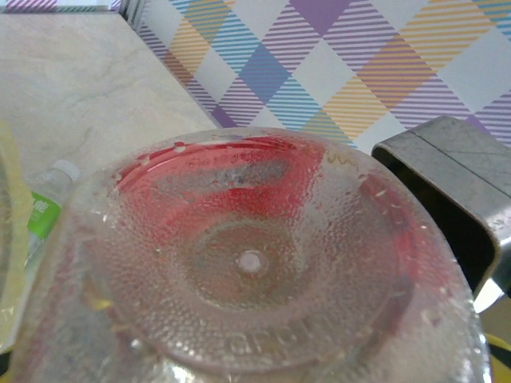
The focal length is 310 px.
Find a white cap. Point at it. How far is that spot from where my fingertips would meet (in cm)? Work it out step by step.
Where the fingertips would meet: pixel (253, 311), depth ≈ 9.3 cm
White cap: pixel (66, 167), depth ≈ 43.4 cm
Forward = object depth - fingertip depth = 43.4 - 9.3 = 34.1 cm
Right of the fingertips ≈ -25.8 cm
Down from the fingertips ≈ -7.1 cm
Distance = sqrt(forward^2 + right^2 + down^2) = sqrt(34.1^2 + (-25.8)^2 + (-7.1)^2) = 43.3 cm
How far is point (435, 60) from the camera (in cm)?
48.3
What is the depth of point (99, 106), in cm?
51.9
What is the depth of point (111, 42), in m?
0.613
